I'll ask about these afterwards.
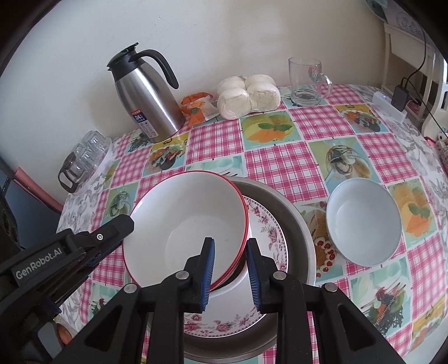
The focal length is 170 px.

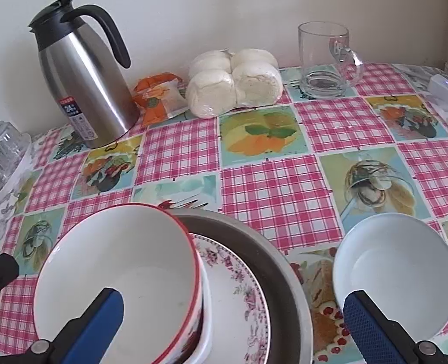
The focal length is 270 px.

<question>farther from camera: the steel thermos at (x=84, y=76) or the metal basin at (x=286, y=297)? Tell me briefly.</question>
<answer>The steel thermos, by depth.</answer>
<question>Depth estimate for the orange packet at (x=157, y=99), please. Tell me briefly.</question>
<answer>16.6 inches.</answer>
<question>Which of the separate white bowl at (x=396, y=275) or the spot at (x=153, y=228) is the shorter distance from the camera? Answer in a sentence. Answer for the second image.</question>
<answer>The spot at (x=153, y=228) is closer.</answer>
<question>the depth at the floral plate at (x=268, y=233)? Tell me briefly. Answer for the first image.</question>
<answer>7.7 inches, roughly.</answer>
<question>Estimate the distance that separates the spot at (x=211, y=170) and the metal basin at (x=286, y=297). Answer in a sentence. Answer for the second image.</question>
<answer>My estimate is 8.1 inches.</answer>
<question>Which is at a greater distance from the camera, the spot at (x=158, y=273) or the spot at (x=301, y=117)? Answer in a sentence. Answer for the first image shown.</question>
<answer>I think the spot at (x=301, y=117).</answer>
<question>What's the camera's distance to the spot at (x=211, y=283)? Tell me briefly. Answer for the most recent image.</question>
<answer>Roughly 8.5 inches from the viewpoint.</answer>
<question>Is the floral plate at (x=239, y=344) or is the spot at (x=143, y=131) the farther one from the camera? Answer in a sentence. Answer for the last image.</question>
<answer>The spot at (x=143, y=131) is farther.</answer>
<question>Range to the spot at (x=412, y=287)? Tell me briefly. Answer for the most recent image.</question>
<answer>6.9 inches from the camera.</answer>
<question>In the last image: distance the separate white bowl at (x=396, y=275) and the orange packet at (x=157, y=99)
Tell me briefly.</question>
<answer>Around 16.4 inches, point to point.</answer>
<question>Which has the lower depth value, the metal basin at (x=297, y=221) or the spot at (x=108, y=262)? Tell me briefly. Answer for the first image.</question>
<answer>Going with the metal basin at (x=297, y=221).</answer>
